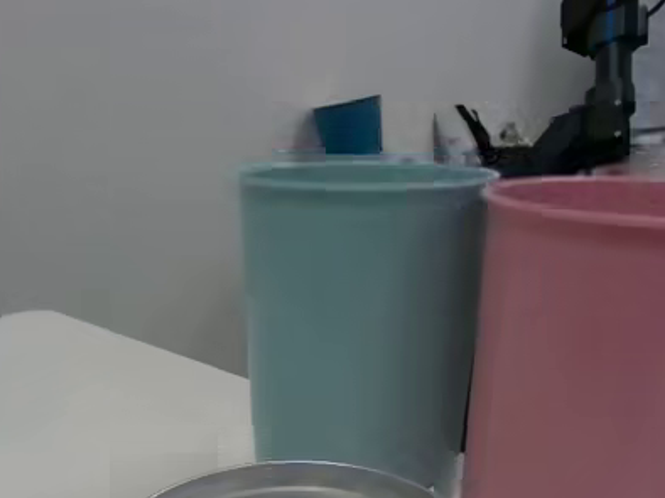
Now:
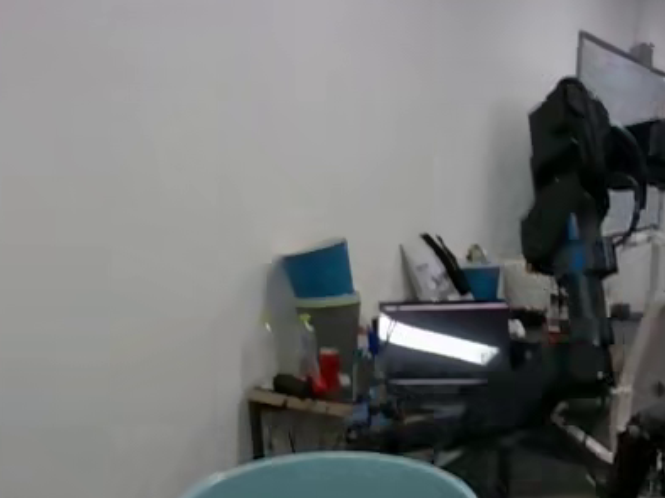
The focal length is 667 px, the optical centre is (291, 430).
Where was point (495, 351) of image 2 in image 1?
hidden
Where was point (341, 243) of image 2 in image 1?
[374, 98]
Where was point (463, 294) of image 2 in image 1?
hidden
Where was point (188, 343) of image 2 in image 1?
[215, 187]
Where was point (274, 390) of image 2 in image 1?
hidden
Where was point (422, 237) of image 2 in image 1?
[457, 107]
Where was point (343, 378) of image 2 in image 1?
hidden
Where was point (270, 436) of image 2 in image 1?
hidden
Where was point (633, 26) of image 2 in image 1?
out of view
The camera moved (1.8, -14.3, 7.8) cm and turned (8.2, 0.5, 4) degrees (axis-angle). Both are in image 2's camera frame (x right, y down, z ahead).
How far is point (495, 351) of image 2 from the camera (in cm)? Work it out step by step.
In image 1: hidden, so can't triangulate
Estimated depth ≈ 180.0 cm
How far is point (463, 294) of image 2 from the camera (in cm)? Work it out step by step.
In image 1: hidden, so can't triangulate
Estimated depth ≈ 257.6 cm
